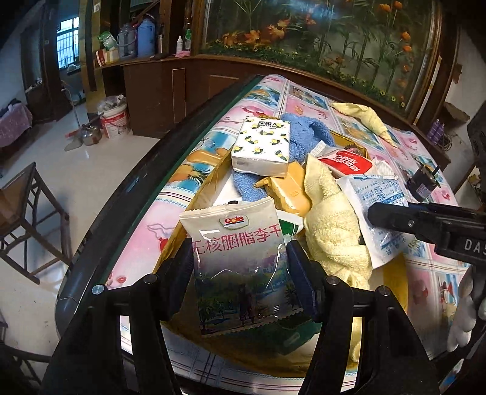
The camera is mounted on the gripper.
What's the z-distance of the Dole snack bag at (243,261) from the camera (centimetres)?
The Dole snack bag at (243,261) sits about 10.7 cm away.
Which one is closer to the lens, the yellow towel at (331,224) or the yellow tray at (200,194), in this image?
The yellow towel, it seems.
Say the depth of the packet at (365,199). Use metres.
It's roughly 0.130 m from the lens.
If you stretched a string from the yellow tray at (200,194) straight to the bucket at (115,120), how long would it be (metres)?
It's about 1.774 m.
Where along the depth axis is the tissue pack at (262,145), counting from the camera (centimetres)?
Estimated at 17.6 cm.
